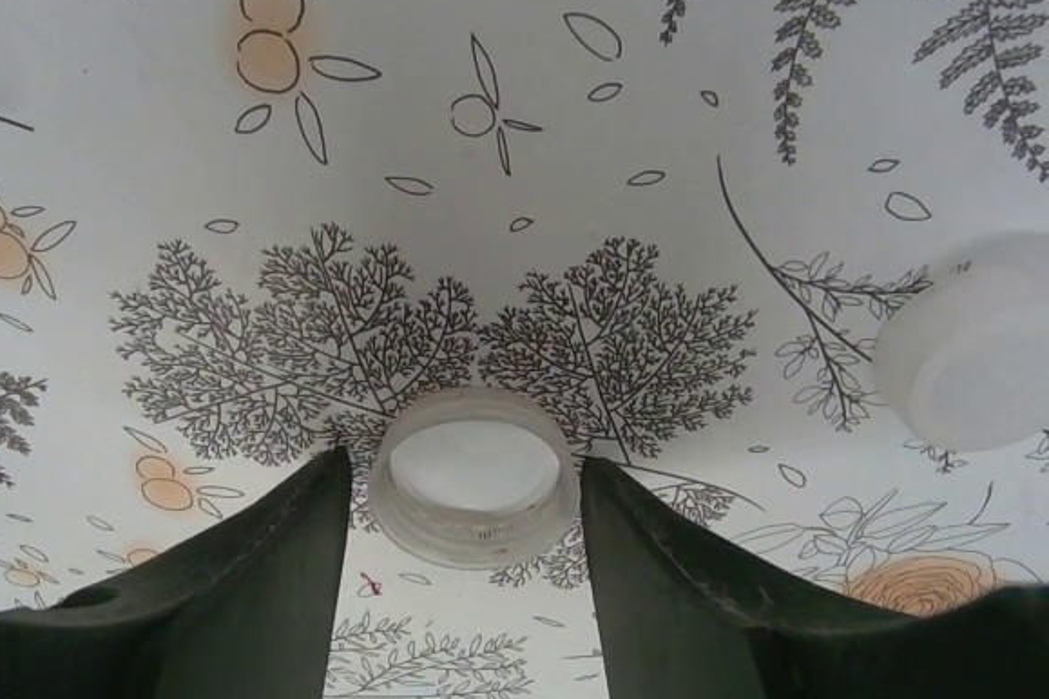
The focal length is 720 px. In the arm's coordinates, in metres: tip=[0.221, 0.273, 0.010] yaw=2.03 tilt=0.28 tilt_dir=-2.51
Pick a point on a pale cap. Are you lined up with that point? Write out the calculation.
Pale cap: pixel (473, 477)
Spot straight below the gripper: (464, 469)
Offset right in the image ≈ 0.002 m
Offset up in the image ≈ -0.001 m
Image right, in the arm's axes = (cos(yaw), sin(yaw)) = (cos(2.03), sin(2.03)) = (-0.443, 0.896)
Image up, in the arm's axes = (-sin(yaw), cos(yaw)) = (-0.896, -0.443)
Move = offset right × image right + offset up × image up = 0.002 × (-0.443, 0.896) + (-0.001) × (-0.896, -0.443) = (0.000, 0.002) m
New position = tip + move = (0.221, 0.273) + (0.000, 0.002) = (0.221, 0.275) m
Length of the move = √(0.000² + 0.002²) = 0.002 m
Lined up (within 0.02 m)? 0.002 < 0.02, so yes
